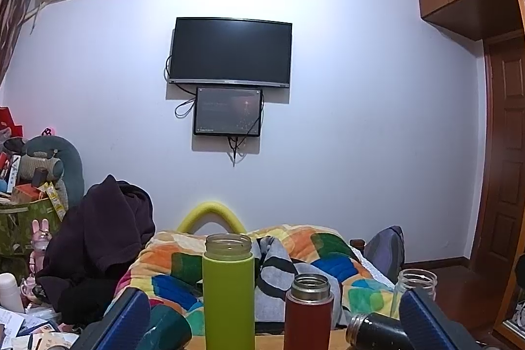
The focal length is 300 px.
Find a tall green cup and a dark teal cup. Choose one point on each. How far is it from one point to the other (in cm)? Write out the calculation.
Tall green cup: at (228, 309), depth ~ 32.7 cm
Dark teal cup: at (161, 341), depth ~ 33.0 cm
Offset across the image ~ 10.3 cm
Depth offset = 33.0 - 32.7 = 0.3 cm
Distance = sqrt(offset across the image**2 + depth offset**2) = sqrt(10.3**2 + 0.3**2) = 10.3 cm
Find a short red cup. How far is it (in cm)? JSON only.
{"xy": [307, 324], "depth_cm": 34.3}
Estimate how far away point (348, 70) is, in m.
1.85
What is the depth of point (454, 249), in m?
2.31
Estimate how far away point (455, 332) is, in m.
0.08
